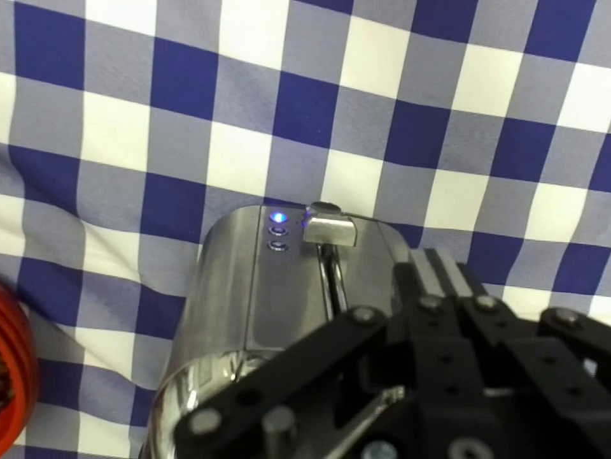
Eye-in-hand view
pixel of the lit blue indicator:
(277, 217)
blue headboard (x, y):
Blue headboard not visible
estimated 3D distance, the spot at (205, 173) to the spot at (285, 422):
10.2 inches
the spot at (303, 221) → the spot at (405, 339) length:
6.5 inches
